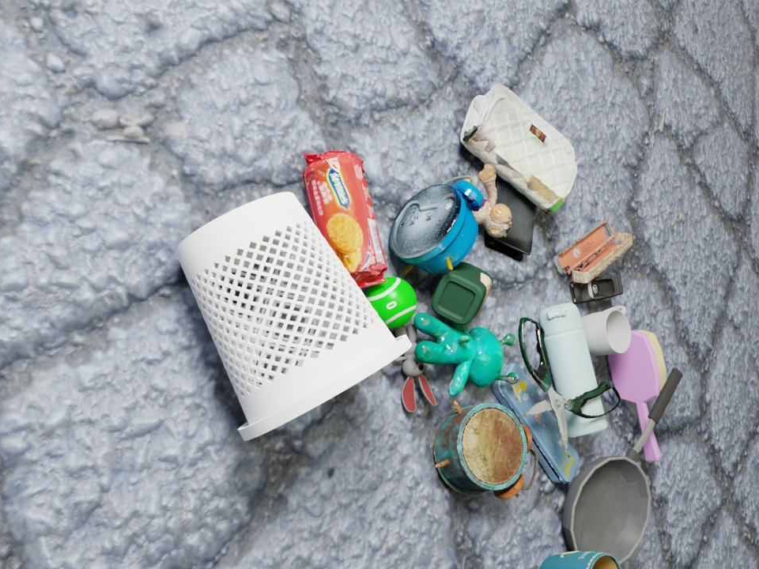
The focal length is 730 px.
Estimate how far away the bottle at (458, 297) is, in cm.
100.1
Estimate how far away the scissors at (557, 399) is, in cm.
107.8
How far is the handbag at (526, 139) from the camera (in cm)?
113.3
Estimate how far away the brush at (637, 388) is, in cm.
126.1
